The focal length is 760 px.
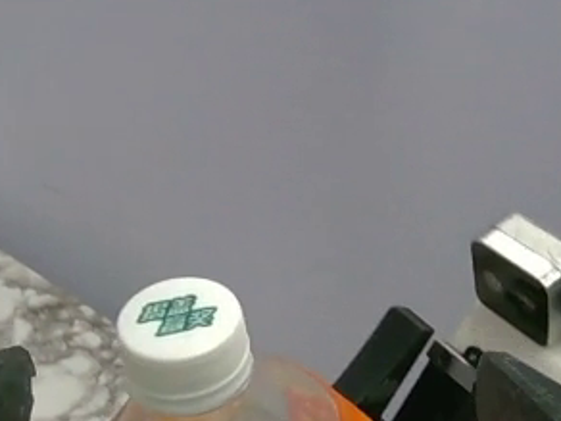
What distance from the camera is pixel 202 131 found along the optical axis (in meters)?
0.76

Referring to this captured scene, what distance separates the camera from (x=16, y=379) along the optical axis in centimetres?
13.9

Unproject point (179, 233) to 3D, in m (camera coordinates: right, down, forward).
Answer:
(-0.107, 0.025, 0.806)

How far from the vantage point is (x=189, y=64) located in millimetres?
745

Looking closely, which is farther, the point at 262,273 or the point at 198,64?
the point at 262,273

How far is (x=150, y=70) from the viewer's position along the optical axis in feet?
2.48

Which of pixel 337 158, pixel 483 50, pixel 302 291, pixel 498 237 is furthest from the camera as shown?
pixel 302 291

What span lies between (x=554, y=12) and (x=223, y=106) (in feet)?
1.03

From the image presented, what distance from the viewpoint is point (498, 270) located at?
0.30 m

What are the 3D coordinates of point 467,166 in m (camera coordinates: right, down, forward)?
(0.176, -0.041, 0.713)

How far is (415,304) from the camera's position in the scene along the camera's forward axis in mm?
769

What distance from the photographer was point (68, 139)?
2.630 feet

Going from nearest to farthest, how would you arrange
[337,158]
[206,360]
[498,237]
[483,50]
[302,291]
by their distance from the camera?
[206,360] < [498,237] < [483,50] < [337,158] < [302,291]

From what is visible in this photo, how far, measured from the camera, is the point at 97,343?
769 millimetres

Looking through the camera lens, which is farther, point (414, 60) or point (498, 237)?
point (414, 60)

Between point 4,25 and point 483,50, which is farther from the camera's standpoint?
point 4,25

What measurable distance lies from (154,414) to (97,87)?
0.63 meters

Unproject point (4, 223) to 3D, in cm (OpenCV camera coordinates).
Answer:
(-31.2, 1.6, 85.5)

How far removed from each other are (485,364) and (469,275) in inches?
24.56

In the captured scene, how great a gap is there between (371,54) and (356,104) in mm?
48

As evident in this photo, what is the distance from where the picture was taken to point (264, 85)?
73.4 centimetres

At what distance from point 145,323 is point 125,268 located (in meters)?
0.66

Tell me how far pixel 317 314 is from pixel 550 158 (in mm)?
281
